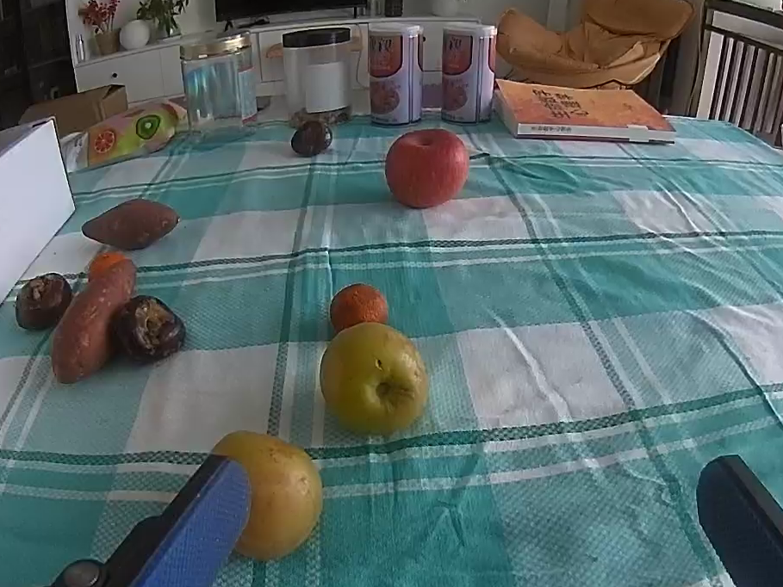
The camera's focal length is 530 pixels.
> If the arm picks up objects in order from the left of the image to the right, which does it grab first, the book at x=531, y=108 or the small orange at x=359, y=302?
the small orange
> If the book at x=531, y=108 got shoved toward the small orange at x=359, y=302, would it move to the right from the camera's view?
no
